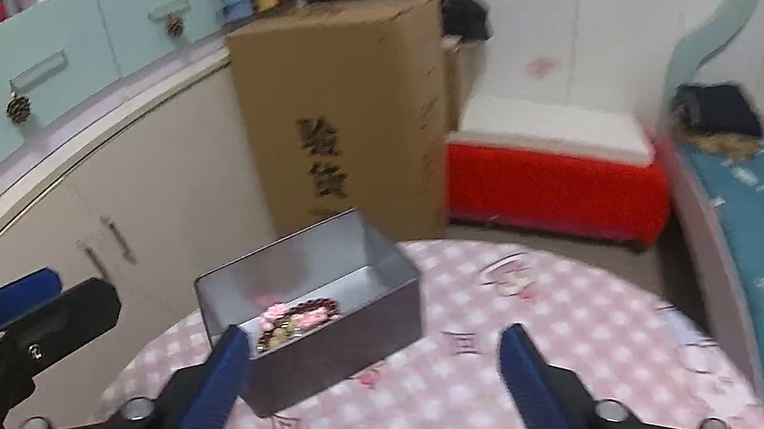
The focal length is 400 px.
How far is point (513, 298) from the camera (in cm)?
31.4
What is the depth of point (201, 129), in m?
0.858
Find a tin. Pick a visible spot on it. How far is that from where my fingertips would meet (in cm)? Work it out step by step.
Where the fingertips would meet: pixel (380, 336), depth ≈ 12.9 cm
Tin: pixel (336, 350), depth ≈ 25.2 cm
Ahead = object depth - fingertip depth = 25.2 - 12.9 = 12.3 cm
Right of the fingertips ≈ -2.8 cm
Down from the fingertips ≈ 4.5 cm
Straight-line distance = sqrt(ahead^2 + right^2 + down^2) = sqrt(12.3^2 + (-2.8)^2 + 4.5^2) = 13.4 cm
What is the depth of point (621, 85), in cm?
120.0
